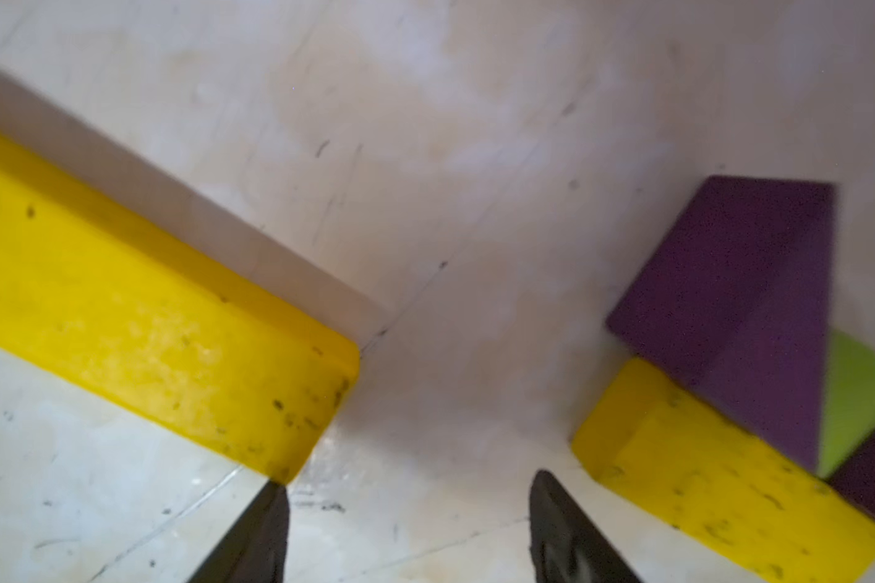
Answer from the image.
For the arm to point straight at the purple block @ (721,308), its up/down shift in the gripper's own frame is 44 mm up.
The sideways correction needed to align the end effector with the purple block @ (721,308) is 65 mm right.
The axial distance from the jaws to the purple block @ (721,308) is 10 mm.
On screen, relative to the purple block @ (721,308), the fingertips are lower.
